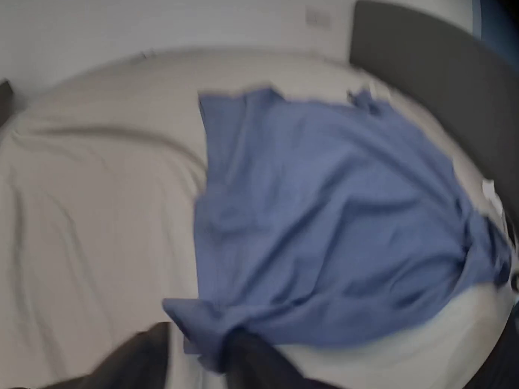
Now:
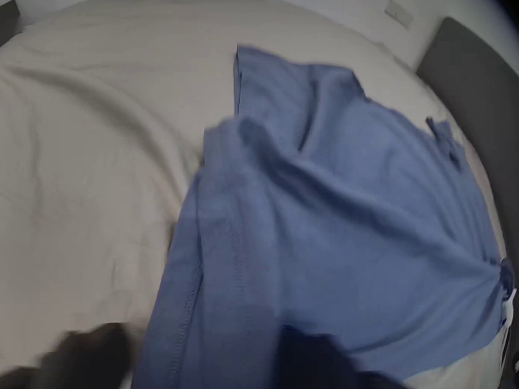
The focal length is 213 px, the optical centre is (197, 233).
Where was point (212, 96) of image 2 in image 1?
[192, 126]
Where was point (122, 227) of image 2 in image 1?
[166, 176]
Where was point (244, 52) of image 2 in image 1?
[204, 100]
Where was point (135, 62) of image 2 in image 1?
[144, 118]
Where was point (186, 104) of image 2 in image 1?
[180, 132]
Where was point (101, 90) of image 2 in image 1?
[131, 133]
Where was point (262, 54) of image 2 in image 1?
[214, 99]
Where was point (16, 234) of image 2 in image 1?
[105, 194]
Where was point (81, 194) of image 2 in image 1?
[141, 171]
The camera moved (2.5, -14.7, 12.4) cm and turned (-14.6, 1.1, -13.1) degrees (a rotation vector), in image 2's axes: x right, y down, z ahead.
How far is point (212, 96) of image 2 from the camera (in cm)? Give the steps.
In image 1: (192, 126)
Lens distortion: too large to triangulate
Depth ≈ 16.7 cm
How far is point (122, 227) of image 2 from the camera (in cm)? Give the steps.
In image 1: (166, 176)
Lens distortion: small
With the camera's turn undone = (166, 176) rotated by (14.6, -1.1, 13.1) degrees = (180, 105)
Disparity in y = 105 - 227 = -122 px
Pixels from centre = 105 - 233 = -128 px
Depth = (focal length × move down - pixels from centre × move ahead) / disparity = (213 × (-14.7) - (-128) × 12.4) / (-122) = (-3131.1 - (-1587.2)) / (-122) = -1543.9 / (-122) = 12.7 cm
